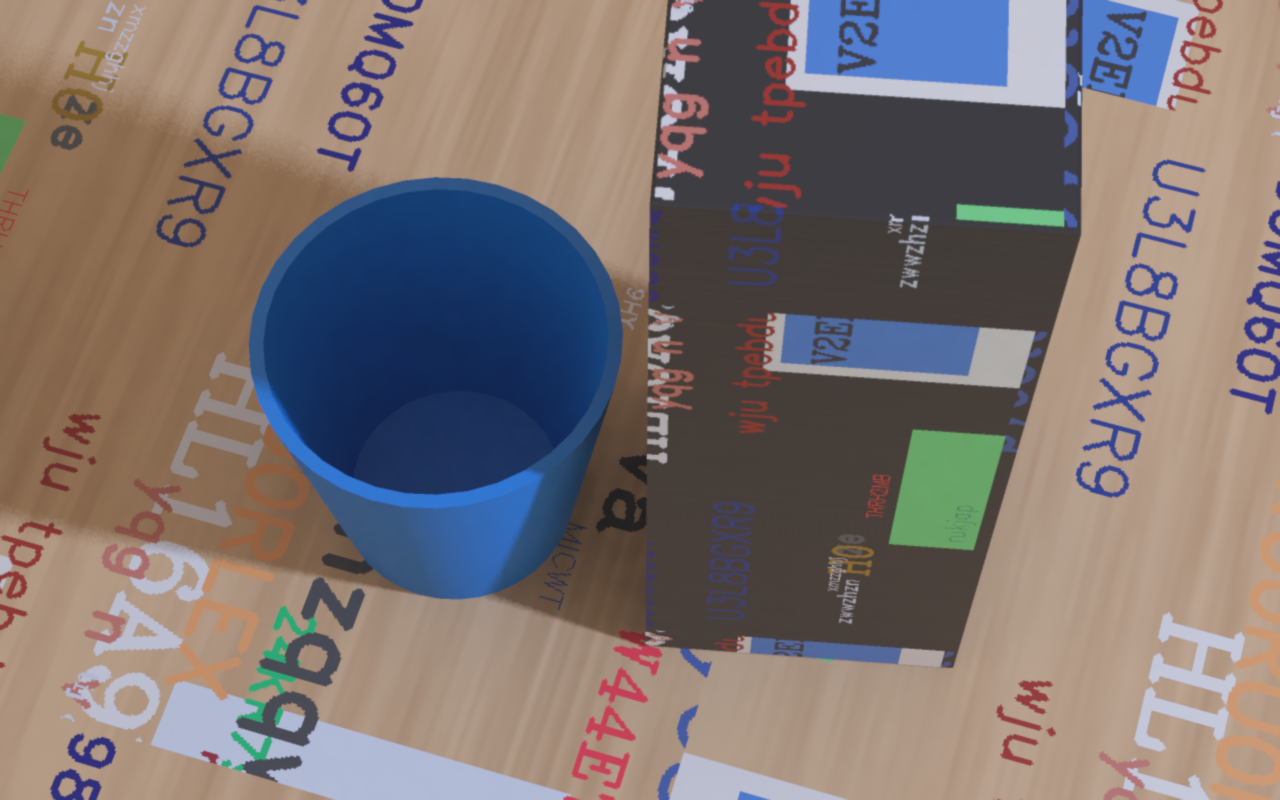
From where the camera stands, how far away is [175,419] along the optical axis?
63.4 cm

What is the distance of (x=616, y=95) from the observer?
0.675m

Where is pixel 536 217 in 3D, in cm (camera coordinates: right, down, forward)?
(-2.2, -3.9, 57.1)

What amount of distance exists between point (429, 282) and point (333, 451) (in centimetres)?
4.4

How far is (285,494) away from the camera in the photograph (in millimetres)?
626

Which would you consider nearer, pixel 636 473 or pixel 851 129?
pixel 851 129

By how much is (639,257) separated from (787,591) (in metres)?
0.114

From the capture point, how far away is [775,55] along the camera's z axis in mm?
446

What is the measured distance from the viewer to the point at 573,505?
605 mm

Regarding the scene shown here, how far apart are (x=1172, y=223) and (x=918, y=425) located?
18.5cm

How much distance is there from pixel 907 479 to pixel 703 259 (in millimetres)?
90

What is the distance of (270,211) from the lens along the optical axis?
660 mm

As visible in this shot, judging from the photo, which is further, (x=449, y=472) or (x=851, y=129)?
(x=449, y=472)

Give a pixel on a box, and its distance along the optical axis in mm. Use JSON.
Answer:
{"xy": [849, 311], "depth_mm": 461}

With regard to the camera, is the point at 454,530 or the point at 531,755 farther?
the point at 531,755

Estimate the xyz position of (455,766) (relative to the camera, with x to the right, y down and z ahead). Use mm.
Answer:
(-41, 81, 596)

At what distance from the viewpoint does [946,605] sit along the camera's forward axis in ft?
1.882

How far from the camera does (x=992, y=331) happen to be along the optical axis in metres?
0.463
